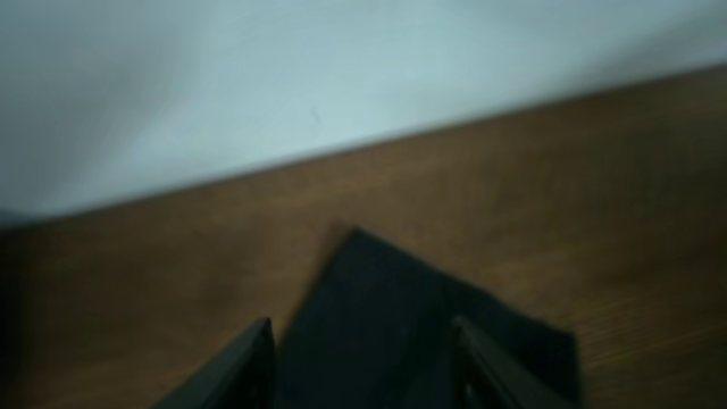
<question>Who is nearer to the camera, the spot at (201, 200) or the spot at (475, 359)?</question>
<answer>Closer: the spot at (475, 359)</answer>
<question>Does the spot at (619, 224) sit beyond the 30 cm mark from the camera? Write 1 for yes and 0 for no.</question>
<answer>0</answer>
<question>How far is the spot at (322, 222) from me, looking through this camera? A rough figure will do.</question>
<answer>21 cm from the camera.</answer>
<question>Camera distance of the spot at (457, 350)? A rough figure will do.</question>
<answer>Somewhere near 9 cm.</answer>
<question>Guess how far the spot at (232, 16) is from the lens. A rough figure will do.</question>
<answer>Roughly 14 cm.</answer>
<question>distance camera the spot at (532, 214)
A rough figure will do.</question>
<answer>About 21 cm from the camera.</answer>
<question>How far is it from the spot at (201, 200) over to the spot at (532, 214)? A rough figure will do.</question>
<answer>Estimated: 19 cm.</answer>
<question>how far the spot at (475, 359) from the spot at (322, 222)
A rough figure will do.</question>
<answer>Roughly 14 cm.</answer>
